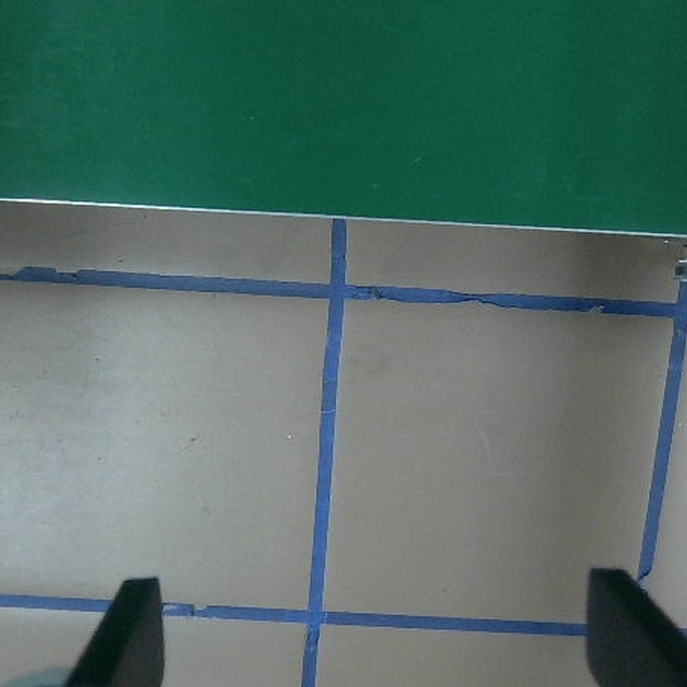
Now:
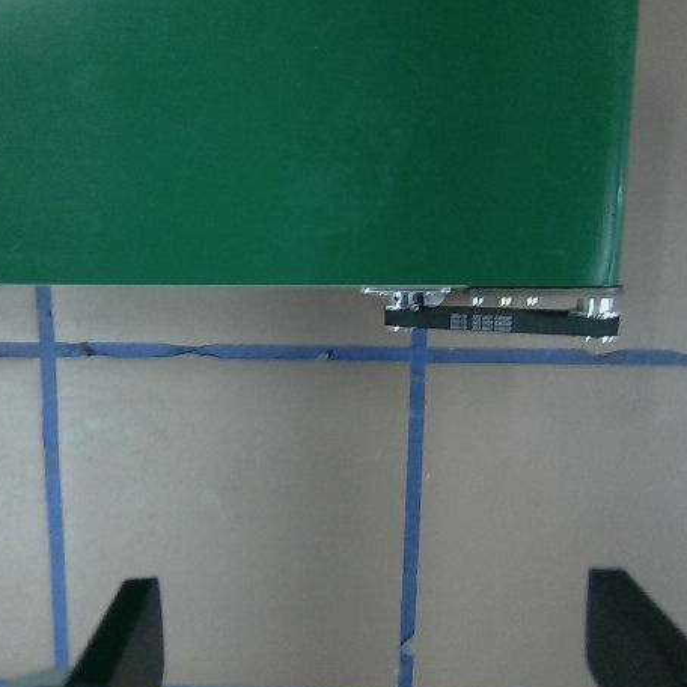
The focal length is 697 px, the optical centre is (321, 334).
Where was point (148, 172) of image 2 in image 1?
[509, 122]
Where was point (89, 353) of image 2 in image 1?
[376, 296]
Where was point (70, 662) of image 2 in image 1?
[323, 591]
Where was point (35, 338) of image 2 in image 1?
[326, 279]
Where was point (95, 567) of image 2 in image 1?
[359, 500]
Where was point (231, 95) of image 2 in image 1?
[592, 56]
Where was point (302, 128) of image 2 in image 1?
[653, 90]
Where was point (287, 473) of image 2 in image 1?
[549, 417]
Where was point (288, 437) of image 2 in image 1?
[555, 383]
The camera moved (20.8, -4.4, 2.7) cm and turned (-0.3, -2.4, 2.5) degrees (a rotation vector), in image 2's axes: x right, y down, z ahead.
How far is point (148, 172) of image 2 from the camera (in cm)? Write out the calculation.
Match in image 1: (509, 122)
Lens distortion: small
With the camera's turn undone = (509, 122) rotated by (0.3, 2.4, -2.5) degrees = (531, 107)
Disparity in x = 531 - 148 = 383 px
Pixels from centre = 531 - 321 = 210 px
Depth = (focal length * move right - pixels from centre * move ahead) / disparity = (697 * 20.8 - 210 * 2.7) / 383 = (14497.6 - 567) / 383 = 13930.6 / 383 = 36.4 cm
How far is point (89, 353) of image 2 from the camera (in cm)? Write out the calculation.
Match in image 1: (376, 296)
Lens distortion: small
With the camera's turn undone = (376, 296) rotated by (0.3, 2.4, -2.5) degrees = (404, 289)
Disparity in x = 404 - 89 = 315 px
Pixels from centre = 404 - 321 = 83 px
Depth = (focal length * move right - pixels from centre * move ahead) / disparity = (697 * 20.8 - 83 * 2.7) / 315 = (14497.6 - 224.1) / 315 = 14273.5 / 315 = 45.3 cm
